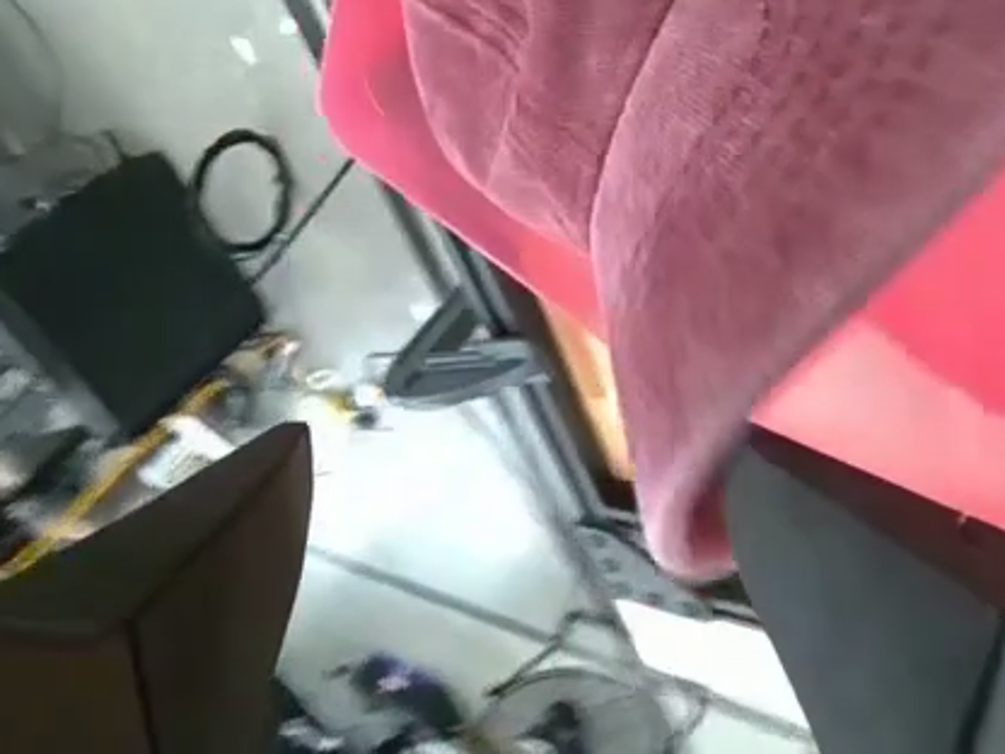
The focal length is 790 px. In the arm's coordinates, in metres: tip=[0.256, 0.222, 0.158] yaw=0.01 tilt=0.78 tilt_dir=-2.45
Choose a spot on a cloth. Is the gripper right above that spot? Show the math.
Cloth: at (745, 66)
Where the gripper would land: (651, 308)
Error right in the image ≈ -0.004 m
Error up in the image ≈ 0.032 m
Image right, in the arm's axes = (cos(yaw), sin(yaw)) = (cos(0.01), sin(0.01)) = (1.000, 0.010)
Image up, in the arm's axes = (-sin(yaw), cos(yaw)) = (-0.010, 1.000)
Move = error right · image right + error up · image up = -0.004 · (1.000, 0.010) + 0.032 · (-0.010, 1.000) = (-0.004, 0.032) m
Target = tip + move = (0.256, 0.222) + (-0.004, 0.032) = (0.252, 0.254) m
Distance to move = √((-0.004)² + 0.032²) = 0.032 m
Lined up (within 0.02 m)? 0.032 ≥ 0.02, so no
